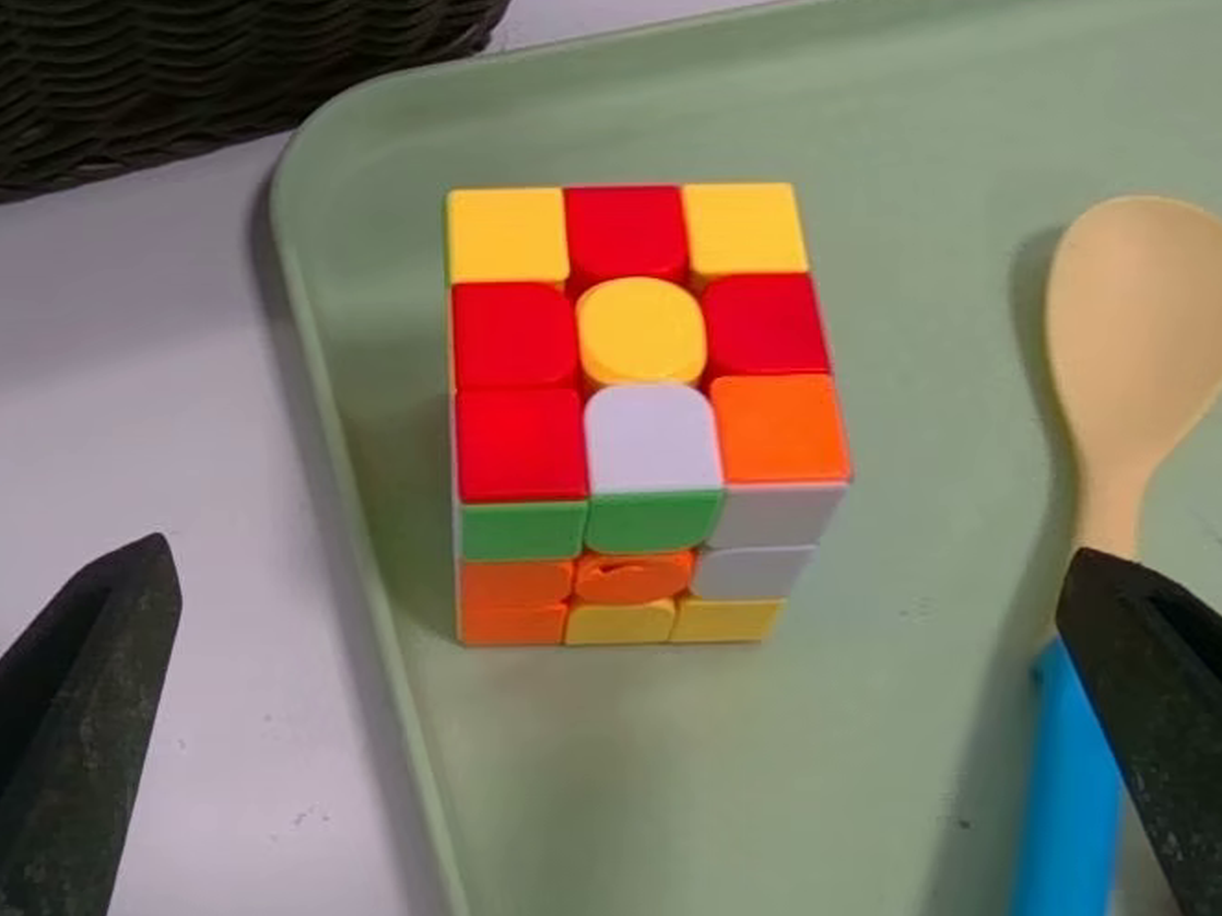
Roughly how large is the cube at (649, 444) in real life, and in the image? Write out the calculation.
Physical size ≈ 7.5 cm
Endpoints: (644, 186), (654, 643)
Size in pixels = √((654 − 644)² + (643 − 186)²) = 457 px
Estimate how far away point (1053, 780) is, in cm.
19.0
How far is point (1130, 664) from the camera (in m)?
0.109
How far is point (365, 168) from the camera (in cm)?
25.5
